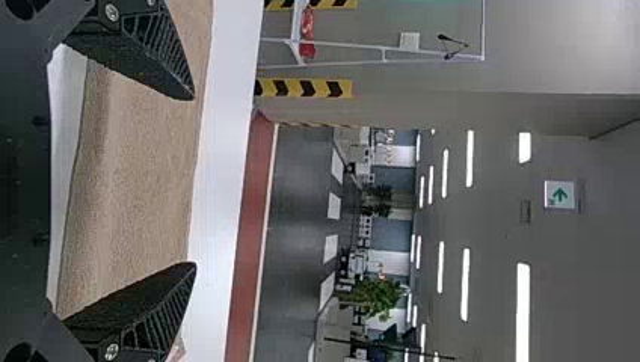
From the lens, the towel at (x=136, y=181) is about 31 cm away.
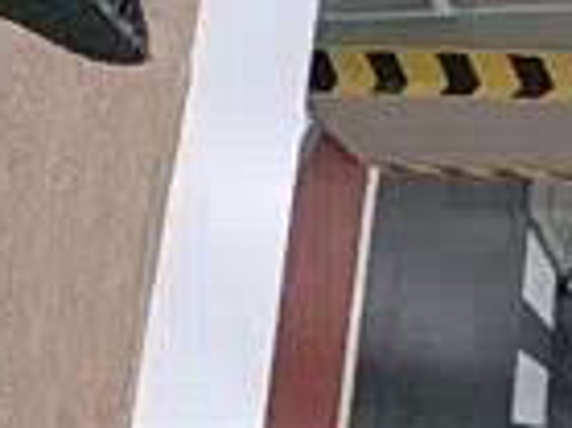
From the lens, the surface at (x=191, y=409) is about 49 cm away.
